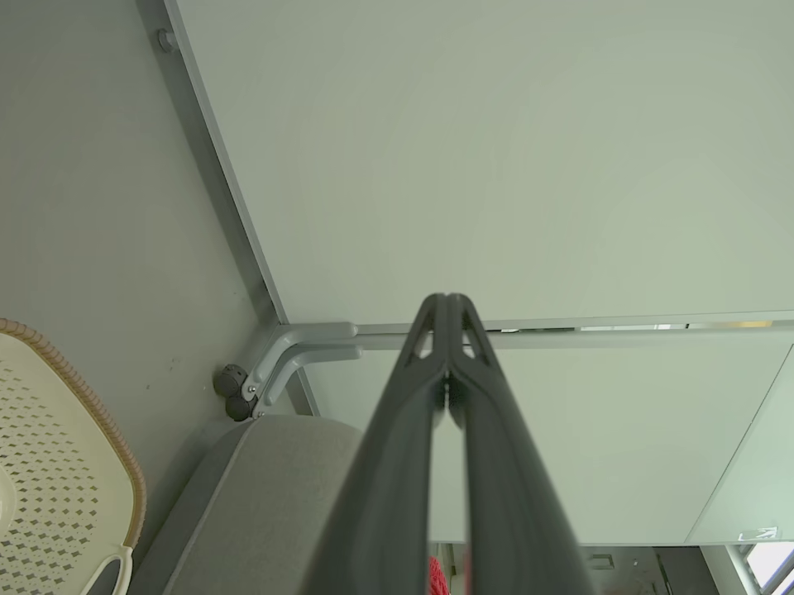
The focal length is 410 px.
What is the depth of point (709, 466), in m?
1.128
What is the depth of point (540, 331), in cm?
91.3
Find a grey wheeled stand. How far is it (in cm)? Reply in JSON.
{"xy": [292, 349], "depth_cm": 94.6}
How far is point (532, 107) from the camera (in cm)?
63.8
